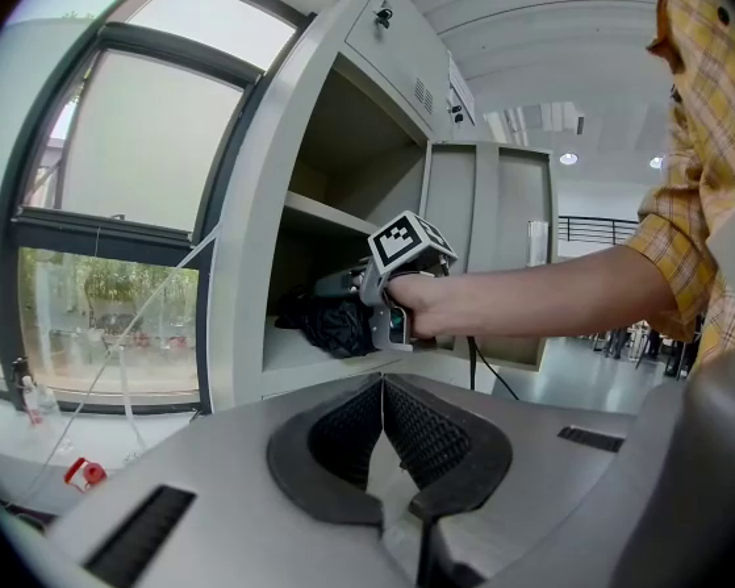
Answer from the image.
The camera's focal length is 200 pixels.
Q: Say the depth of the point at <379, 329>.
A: Approx. 0.235 m.
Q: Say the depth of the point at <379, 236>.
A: Approx. 0.237 m.
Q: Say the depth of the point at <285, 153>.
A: Approx. 0.166 m.
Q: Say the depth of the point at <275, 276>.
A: Approx. 0.580 m.
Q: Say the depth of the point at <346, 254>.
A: Approx. 0.529 m.
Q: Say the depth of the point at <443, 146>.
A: Approx. 0.330 m.
